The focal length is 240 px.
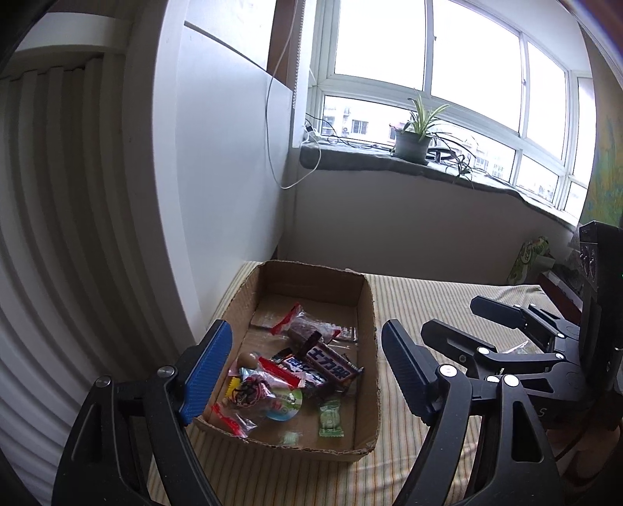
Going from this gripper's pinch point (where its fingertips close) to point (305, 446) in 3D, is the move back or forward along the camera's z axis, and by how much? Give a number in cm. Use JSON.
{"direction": "forward", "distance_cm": 5.3}

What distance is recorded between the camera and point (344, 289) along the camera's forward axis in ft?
1.200

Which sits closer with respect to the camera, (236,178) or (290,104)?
(236,178)

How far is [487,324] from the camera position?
350mm

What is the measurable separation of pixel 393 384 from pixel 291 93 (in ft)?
2.583

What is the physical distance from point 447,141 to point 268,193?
69.4 cm

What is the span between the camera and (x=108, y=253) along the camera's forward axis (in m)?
0.217

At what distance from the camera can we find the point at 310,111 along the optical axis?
1265 mm

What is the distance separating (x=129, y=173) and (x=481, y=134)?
1.927m

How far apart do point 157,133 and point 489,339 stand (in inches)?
21.11

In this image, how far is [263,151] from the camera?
1.574 feet

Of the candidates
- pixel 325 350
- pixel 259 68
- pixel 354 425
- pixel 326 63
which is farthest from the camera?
pixel 326 63

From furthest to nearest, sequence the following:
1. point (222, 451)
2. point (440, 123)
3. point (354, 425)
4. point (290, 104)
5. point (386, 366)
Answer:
point (440, 123), point (290, 104), point (386, 366), point (354, 425), point (222, 451)

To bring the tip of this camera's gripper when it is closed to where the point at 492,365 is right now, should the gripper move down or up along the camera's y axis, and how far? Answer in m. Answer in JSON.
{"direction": "down", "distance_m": 0.019}

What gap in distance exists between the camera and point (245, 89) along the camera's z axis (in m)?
0.311

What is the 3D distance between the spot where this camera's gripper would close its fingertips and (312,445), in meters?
0.159

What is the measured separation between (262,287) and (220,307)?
0.074 m

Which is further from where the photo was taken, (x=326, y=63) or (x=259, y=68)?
(x=326, y=63)

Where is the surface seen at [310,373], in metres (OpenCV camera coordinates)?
(0.004, 0.126, 0.245)

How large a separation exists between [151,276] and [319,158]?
2.183 feet

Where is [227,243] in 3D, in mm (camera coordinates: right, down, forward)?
(-131, -26, 381)

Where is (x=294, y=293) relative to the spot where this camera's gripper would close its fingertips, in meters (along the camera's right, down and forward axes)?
(-0.019, 0.020, 0.252)

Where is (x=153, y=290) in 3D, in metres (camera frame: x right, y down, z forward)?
(-0.176, 0.035, 0.232)

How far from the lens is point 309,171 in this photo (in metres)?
0.774

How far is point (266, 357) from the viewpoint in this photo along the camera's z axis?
28.0cm

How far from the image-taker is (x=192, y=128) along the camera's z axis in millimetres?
207

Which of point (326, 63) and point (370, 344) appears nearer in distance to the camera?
point (370, 344)
